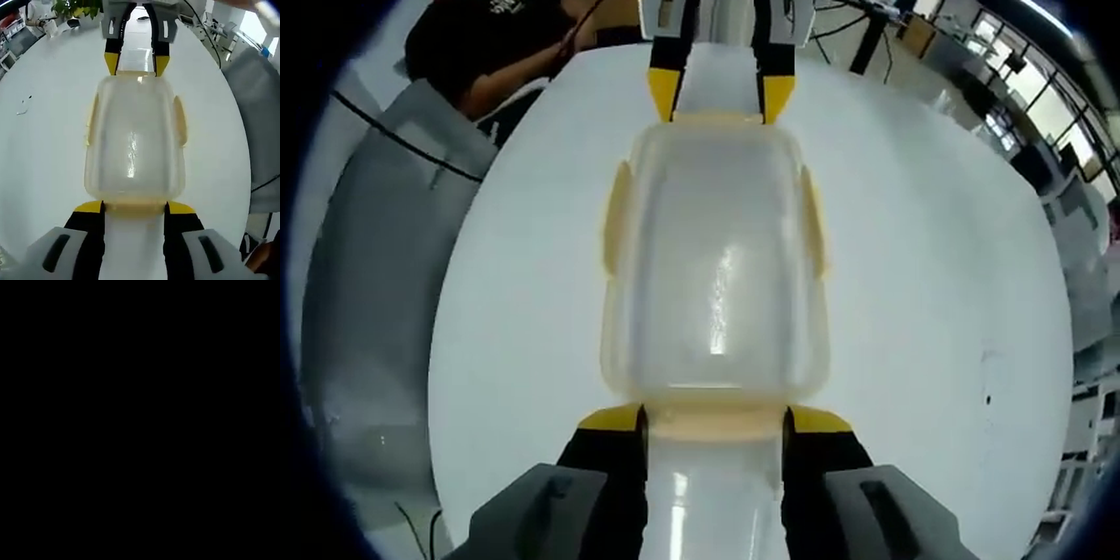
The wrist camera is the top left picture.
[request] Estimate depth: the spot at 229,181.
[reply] 183mm.
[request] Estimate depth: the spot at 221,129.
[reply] 221mm.
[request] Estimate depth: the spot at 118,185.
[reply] 153mm.
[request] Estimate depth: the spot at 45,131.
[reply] 209mm.
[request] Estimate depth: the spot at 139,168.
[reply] 164mm.
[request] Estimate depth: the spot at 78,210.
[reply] 78mm.
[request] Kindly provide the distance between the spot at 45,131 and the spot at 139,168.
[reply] 216mm.
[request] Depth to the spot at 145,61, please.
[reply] 290mm.
